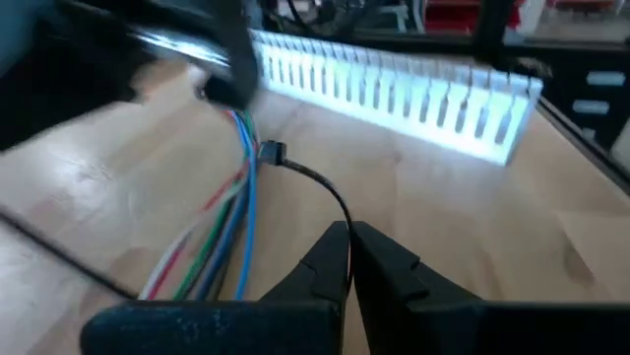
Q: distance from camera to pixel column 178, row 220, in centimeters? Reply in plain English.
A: Seen from the camera, pixel column 178, row 220 lies at a depth of 17.6 cm.
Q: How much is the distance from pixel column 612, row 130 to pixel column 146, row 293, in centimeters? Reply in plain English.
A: A straight line from pixel column 612, row 130 to pixel column 146, row 293 would be 66.4 cm long.
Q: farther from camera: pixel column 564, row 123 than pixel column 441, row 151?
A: yes
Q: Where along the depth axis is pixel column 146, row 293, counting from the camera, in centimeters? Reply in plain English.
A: The photo places pixel column 146, row 293 at a depth of 13.5 cm.
